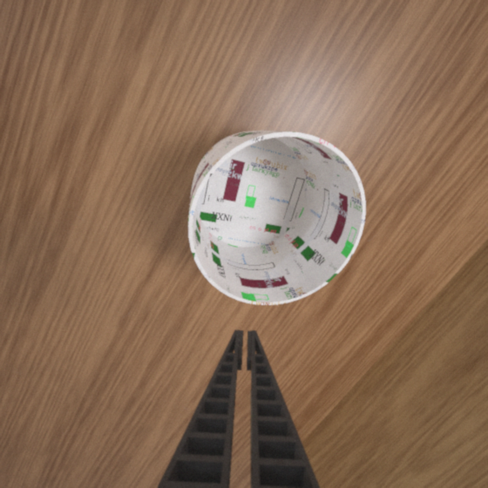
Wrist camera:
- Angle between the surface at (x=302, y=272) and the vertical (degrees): 1°
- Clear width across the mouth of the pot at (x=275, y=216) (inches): 5.4 inches
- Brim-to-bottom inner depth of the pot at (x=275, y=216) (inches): 4.4 inches
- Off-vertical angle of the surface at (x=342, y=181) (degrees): 1°
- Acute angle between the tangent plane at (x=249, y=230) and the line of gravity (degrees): 90°
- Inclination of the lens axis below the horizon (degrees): 64°
